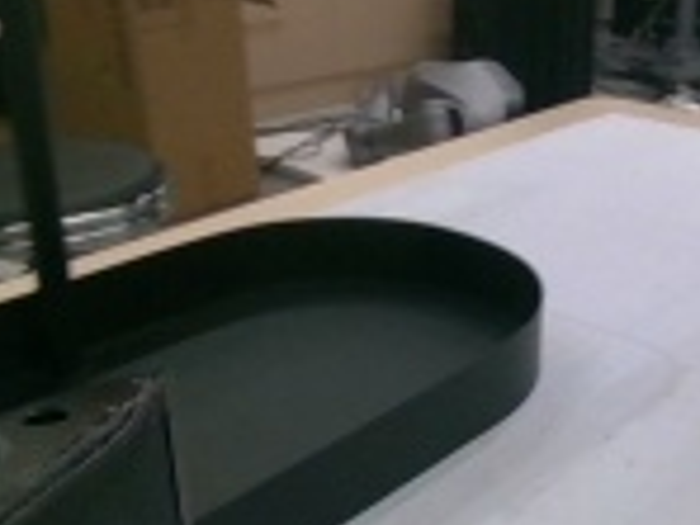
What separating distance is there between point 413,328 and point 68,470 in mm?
348

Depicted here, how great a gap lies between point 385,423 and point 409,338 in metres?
0.112

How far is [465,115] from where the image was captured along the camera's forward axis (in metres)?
2.415

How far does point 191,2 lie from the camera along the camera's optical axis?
2210 mm

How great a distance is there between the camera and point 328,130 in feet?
9.629

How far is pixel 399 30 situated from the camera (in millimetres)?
3412

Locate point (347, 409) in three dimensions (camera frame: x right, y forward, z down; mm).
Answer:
(0, 364, 52)

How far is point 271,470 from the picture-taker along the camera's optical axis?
1.087 ft

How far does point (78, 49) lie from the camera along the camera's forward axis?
2.247 m

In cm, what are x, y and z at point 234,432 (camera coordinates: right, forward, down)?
(-3.7, 35.3, 5.7)

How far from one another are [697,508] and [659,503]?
0.012 metres

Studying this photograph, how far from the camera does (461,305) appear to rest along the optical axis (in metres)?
0.437

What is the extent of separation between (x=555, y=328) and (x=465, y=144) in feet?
1.137

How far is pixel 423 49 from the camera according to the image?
350.7cm

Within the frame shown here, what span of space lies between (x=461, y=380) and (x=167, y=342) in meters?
0.135

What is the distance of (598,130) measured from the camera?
2.324ft

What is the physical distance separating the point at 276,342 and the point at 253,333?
11 millimetres

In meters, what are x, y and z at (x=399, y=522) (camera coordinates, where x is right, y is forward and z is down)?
(0.015, 0.299, 0.076)
